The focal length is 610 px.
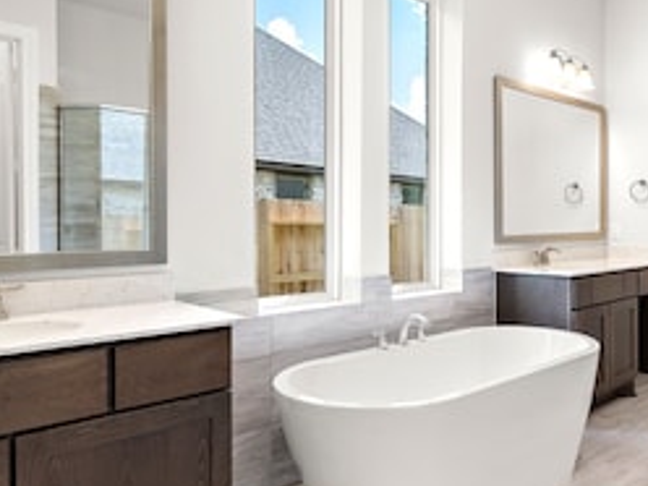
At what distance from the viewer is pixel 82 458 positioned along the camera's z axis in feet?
5.27

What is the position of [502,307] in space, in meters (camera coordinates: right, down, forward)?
(1.07, 0.37, 3.42)

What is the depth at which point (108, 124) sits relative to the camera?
2.18 metres

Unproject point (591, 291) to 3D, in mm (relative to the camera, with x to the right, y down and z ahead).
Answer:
(1526, 272, 3206)

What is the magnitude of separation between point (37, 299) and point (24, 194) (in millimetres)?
325

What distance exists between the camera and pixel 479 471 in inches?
77.7

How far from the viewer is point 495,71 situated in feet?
11.4

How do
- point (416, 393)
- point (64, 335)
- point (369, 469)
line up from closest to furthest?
1. point (64, 335)
2. point (369, 469)
3. point (416, 393)

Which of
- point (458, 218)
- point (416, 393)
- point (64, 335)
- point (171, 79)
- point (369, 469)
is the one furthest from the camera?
point (458, 218)

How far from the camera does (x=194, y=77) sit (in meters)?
2.36

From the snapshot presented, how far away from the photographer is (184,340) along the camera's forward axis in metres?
1.77

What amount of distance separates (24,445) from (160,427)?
1.01ft

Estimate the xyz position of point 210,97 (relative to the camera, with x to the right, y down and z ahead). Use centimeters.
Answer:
(-40, -55, 240)

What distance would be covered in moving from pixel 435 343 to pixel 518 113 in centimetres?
162

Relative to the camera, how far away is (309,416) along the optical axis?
6.36ft

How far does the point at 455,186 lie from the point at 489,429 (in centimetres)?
166

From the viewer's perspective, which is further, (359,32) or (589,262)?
(589,262)

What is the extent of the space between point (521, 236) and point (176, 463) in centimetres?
254

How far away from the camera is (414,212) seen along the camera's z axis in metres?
3.35

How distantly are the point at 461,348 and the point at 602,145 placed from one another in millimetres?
2246

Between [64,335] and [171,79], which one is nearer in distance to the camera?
[64,335]

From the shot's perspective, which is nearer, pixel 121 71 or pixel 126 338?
pixel 126 338

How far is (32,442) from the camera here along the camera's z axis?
1.54 meters
